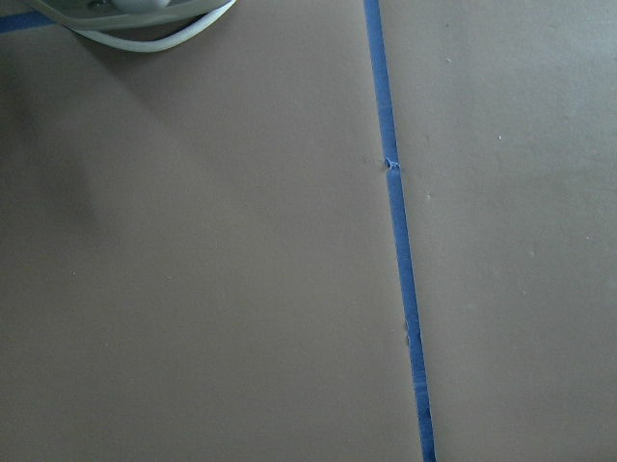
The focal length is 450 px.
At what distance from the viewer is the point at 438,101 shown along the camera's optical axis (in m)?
0.308

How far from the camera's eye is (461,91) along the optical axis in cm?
30.8

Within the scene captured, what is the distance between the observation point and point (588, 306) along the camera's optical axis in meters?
0.331

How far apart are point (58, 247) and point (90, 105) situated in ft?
0.338

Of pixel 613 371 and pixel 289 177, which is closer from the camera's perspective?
pixel 289 177

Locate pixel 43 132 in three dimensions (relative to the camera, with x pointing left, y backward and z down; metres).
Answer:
(0.182, -0.308, -0.070)

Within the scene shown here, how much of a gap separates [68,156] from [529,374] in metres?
0.371

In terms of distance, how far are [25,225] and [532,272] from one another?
14.39 inches

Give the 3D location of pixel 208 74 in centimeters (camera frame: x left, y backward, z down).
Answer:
(6.8, -30.4, -10.8)

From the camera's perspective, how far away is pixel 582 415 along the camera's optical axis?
343mm

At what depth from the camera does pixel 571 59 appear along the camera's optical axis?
0.305 m

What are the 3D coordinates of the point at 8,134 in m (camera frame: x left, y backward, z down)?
(0.207, -0.307, -0.069)

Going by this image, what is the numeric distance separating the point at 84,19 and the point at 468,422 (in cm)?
37.5

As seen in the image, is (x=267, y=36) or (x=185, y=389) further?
(x=185, y=389)

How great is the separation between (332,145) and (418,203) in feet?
0.242

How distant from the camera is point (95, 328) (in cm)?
32.9

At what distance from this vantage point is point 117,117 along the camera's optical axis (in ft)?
1.008

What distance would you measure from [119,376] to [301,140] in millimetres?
221

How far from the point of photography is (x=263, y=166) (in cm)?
31.3

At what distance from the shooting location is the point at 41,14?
296 mm

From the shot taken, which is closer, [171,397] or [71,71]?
[71,71]
